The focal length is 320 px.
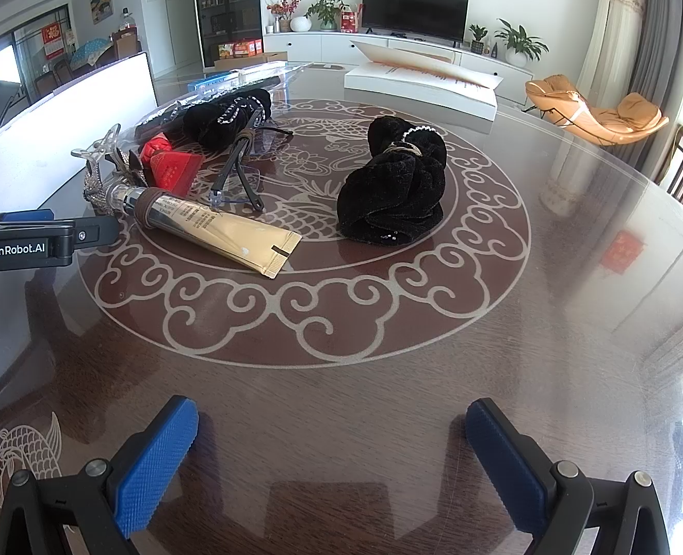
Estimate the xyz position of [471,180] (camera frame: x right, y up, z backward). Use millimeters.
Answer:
(101, 77, -226)

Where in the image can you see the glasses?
(240, 171)

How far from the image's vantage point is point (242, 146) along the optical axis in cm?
19.8

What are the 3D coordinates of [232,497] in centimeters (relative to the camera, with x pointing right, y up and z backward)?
(-3.8, -7.6, -8.7)

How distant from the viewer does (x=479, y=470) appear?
9.5 centimetres

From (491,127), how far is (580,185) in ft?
0.417

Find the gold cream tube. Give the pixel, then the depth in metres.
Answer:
(222, 233), 0.158 metres

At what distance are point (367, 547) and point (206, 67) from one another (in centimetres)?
380.1

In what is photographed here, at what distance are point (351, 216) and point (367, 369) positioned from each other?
0.078m

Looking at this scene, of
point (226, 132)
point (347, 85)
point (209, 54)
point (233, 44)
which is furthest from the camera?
point (209, 54)

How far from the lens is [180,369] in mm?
119

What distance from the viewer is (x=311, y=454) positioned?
10.0cm

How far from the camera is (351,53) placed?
88.75 inches

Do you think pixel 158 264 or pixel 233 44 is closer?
pixel 158 264

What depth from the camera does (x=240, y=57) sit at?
2.335 metres

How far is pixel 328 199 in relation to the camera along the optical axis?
19.8cm

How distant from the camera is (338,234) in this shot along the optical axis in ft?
0.574

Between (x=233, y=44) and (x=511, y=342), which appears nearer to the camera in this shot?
(x=511, y=342)

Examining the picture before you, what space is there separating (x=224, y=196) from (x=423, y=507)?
204 mm
